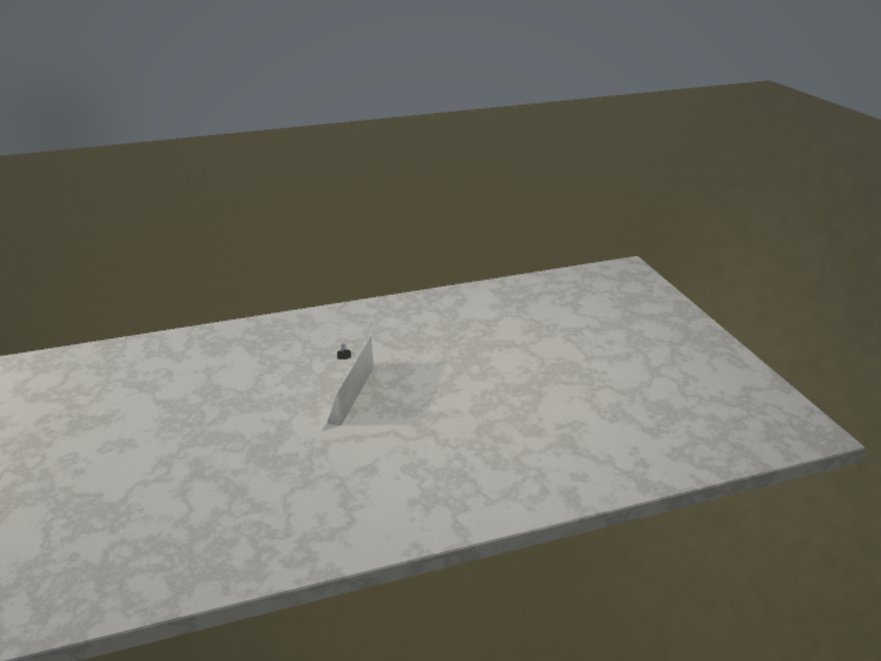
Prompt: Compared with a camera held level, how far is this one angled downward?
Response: 32 degrees

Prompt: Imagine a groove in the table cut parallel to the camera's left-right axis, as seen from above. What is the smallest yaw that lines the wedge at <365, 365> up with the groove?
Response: 76 degrees

